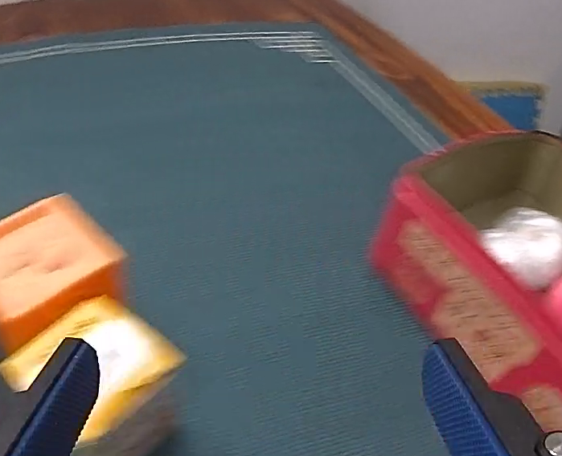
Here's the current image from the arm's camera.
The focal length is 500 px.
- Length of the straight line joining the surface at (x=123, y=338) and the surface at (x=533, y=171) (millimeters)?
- ~321 mm
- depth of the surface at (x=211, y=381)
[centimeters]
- ~21.5 cm
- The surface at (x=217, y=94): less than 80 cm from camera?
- yes
